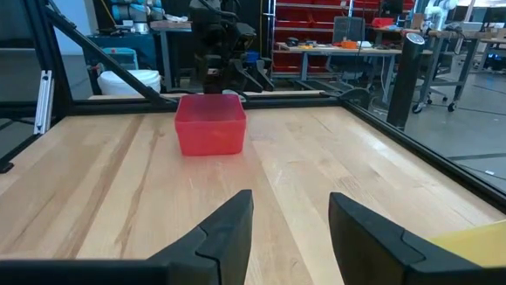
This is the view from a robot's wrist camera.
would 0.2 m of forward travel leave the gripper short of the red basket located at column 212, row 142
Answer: Yes
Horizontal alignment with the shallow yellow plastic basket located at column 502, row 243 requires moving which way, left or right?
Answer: right
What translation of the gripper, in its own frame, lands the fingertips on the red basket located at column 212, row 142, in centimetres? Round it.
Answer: left 11, then down 10, then forward 38
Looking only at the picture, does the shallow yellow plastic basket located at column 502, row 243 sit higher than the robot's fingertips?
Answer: No
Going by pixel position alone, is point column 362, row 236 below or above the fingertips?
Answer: Below
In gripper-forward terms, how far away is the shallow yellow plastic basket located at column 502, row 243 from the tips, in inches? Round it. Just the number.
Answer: 5
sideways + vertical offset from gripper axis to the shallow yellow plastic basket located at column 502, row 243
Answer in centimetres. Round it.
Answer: right 22, then down 12
